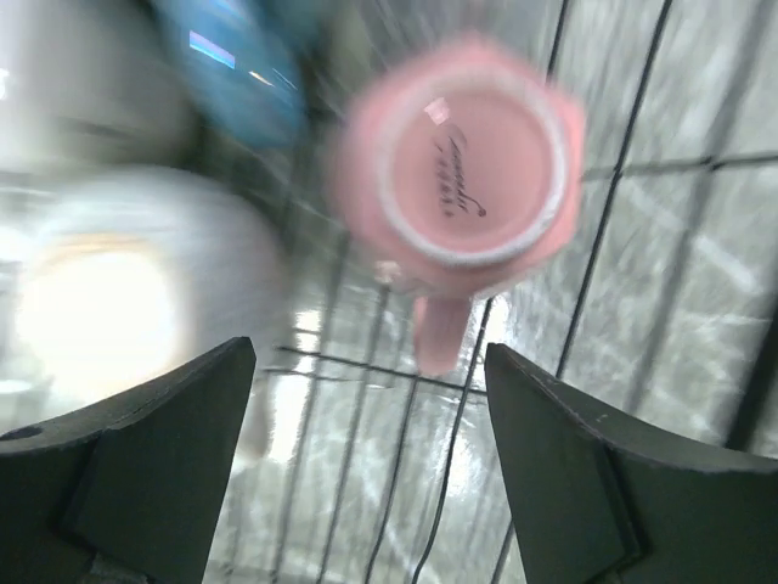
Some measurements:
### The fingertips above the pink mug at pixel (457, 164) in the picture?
No

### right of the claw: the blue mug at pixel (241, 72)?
No

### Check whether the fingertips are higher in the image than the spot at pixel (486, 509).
Yes

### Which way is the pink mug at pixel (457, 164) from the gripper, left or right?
Right

